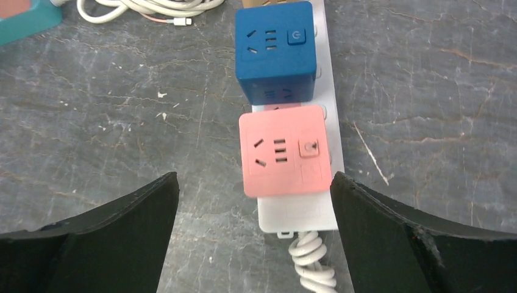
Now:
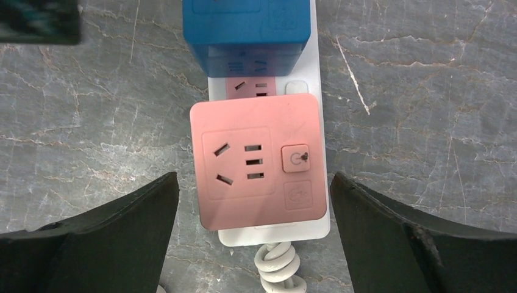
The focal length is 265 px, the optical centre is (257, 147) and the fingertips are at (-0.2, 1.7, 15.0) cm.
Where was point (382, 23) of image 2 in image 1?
[392, 108]
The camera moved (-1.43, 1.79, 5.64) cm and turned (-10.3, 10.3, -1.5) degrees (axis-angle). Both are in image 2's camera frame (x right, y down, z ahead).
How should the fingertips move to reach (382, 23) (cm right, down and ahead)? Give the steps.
Same point in image 1: (392, 108)
Lens distortion: small
Corrected for the turn = (392, 108) rotated by (10.3, -10.3, 1.5) degrees = (342, 65)
Shift in y = 65 - 23 = 42 px
Pixels from centre = 65 - 147 = -82 px
Depth = (focal length * move down - pixels from centre * move ahead) / shift = (265 * 1.79 - (-82) * 5.64) / 42 = (474.35 - (-462.48)) / 42 = 936.83 / 42 = 22.3 cm
Right of the camera: about 10.7 cm
Down from the camera: about -10.6 cm
Offset = (right, down, depth) - fingertips = (10.7, -10.6, 22.3) - (-0.2, 1.7, 15.0) = (10.9, -12.3, 7.3) cm
Between the fingers? no
